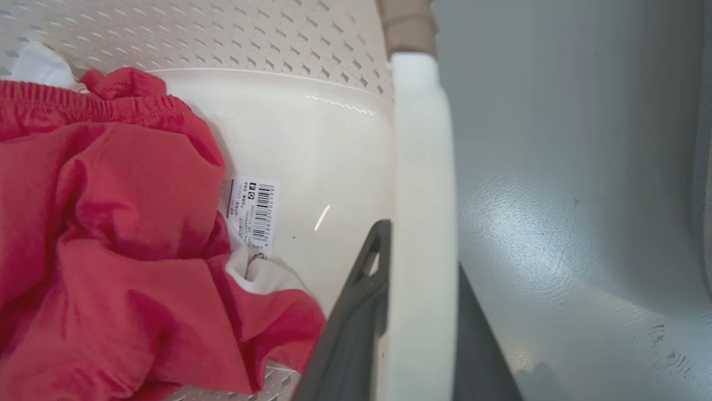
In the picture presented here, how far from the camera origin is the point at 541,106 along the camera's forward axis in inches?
13.29

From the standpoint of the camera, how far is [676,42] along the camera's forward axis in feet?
0.99

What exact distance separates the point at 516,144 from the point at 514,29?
0.12m

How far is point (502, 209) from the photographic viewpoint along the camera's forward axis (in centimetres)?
34.4

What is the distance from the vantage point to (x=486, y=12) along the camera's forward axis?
1.171 ft

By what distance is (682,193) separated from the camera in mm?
294

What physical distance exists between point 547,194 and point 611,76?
13.0 cm

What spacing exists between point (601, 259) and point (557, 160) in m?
0.10

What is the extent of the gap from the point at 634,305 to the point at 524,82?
0.24 metres

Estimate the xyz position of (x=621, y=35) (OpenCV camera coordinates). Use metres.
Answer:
(0.259, -0.162, 0.318)

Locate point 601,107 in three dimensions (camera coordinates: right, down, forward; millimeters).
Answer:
(237, -91, 320)

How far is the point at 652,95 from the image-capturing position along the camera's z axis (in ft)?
1.00

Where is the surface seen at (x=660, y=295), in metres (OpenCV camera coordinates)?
(0.281, 0.088, 0.297)

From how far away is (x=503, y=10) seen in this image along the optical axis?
0.35 m

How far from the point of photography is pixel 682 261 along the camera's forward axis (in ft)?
0.95

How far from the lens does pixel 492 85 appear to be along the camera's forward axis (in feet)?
1.15

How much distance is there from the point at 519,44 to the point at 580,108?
0.09 m

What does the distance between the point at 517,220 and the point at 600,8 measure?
22.8cm
